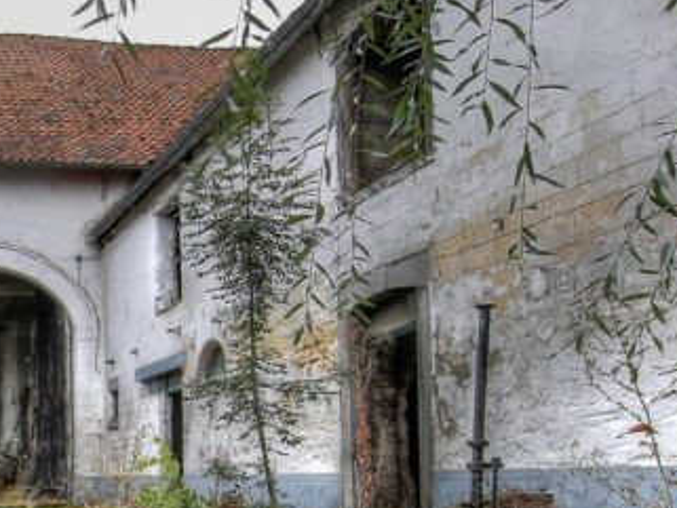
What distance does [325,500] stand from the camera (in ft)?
39.8

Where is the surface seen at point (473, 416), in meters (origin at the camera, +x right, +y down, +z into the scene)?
(0.93, 1.13, 9.63)

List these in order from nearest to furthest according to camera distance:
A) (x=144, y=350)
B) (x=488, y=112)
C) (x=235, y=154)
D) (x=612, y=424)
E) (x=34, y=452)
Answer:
(x=488, y=112), (x=612, y=424), (x=235, y=154), (x=144, y=350), (x=34, y=452)

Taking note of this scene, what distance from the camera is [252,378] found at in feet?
35.5

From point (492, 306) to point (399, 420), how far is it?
2609 millimetres

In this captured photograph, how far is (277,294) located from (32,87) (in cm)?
1287

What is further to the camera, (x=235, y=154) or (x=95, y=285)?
(x=95, y=285)

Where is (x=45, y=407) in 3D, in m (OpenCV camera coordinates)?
(-5.11, 2.68, 23.70)

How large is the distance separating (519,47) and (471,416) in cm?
258

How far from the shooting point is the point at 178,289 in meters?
18.2

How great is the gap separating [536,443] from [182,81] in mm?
15910

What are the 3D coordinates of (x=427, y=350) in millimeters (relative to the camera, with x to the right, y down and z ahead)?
(674, 744, 10605)

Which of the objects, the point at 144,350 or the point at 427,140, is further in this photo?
the point at 144,350

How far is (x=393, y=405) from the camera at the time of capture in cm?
1169

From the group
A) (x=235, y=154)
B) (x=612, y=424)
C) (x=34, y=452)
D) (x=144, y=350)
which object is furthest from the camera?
(x=34, y=452)

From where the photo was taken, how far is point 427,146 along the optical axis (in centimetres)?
283

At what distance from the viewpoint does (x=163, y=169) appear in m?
17.6

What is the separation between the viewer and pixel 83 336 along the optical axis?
70.8 ft

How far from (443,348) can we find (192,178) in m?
7.68

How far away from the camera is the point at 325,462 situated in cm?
1217

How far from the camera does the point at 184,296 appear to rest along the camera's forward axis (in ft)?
56.7

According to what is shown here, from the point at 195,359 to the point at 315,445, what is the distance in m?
4.47

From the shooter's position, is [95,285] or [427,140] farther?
[95,285]
